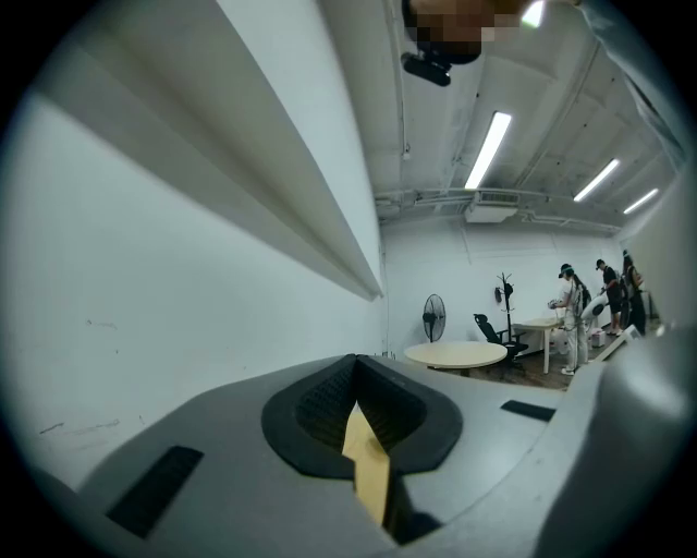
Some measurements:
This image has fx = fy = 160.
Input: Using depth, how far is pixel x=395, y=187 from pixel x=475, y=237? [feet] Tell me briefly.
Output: Looks like 6.6 ft.
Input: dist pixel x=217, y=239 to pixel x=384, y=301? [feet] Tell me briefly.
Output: ~9.7 ft
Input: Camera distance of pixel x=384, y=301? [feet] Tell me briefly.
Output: Pixel x=384, y=301 sits about 9.9 ft away.
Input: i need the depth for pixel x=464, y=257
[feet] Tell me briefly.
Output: That's 9.4 ft.
